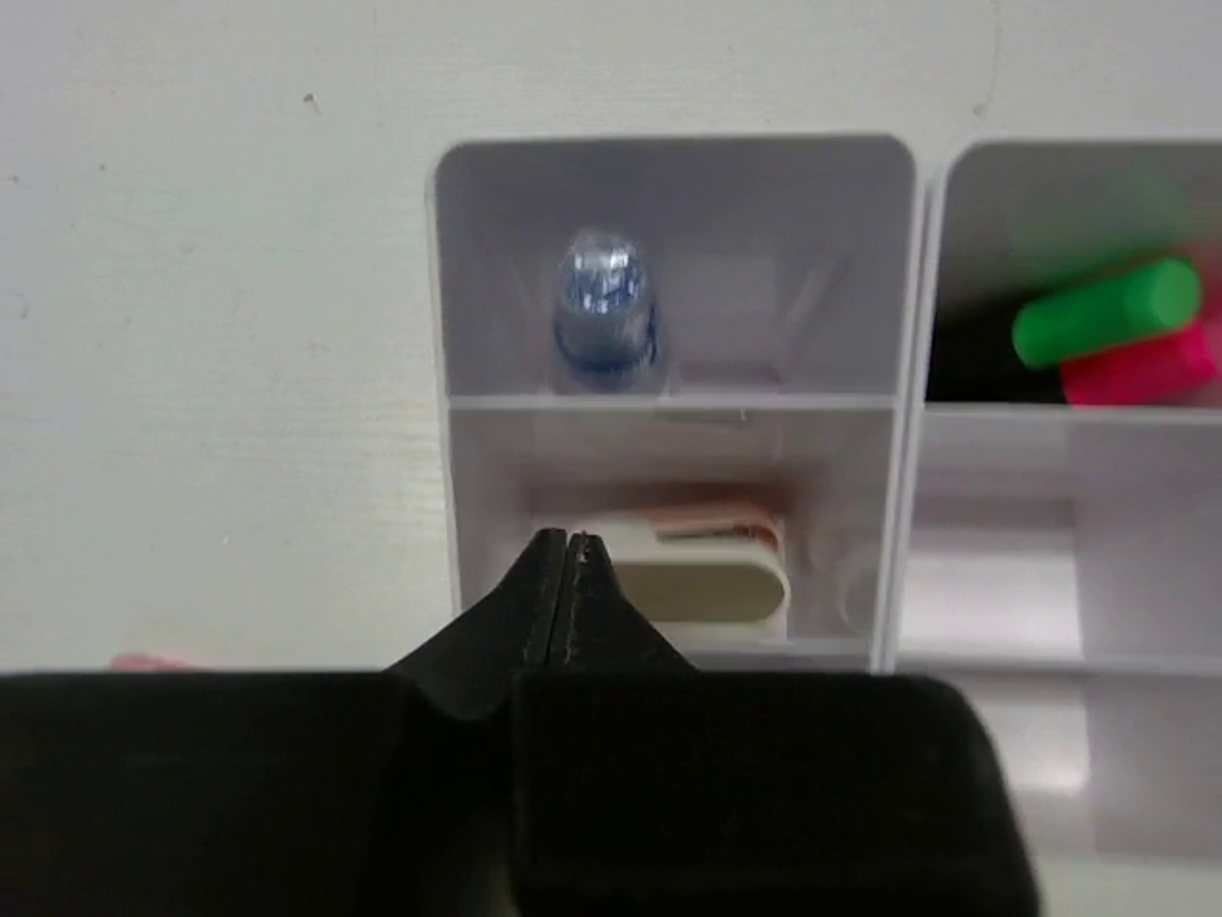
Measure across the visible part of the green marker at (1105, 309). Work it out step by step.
Real size ~ 1.6 cm
Edge pixels: (1097, 283), (1116, 345)
Size in the image = sqrt((1116 - 1097)**2 + (345 - 283)**2) = 65 px
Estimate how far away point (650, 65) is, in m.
0.297
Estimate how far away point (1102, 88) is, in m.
0.284
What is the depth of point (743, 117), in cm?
29.1
